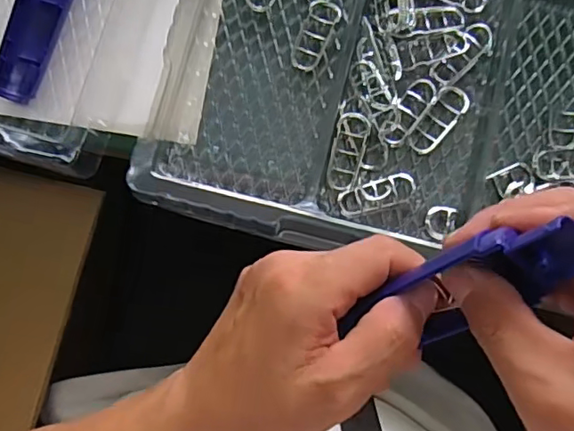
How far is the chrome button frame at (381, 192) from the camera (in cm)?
37.9
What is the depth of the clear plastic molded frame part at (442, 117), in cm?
38.7
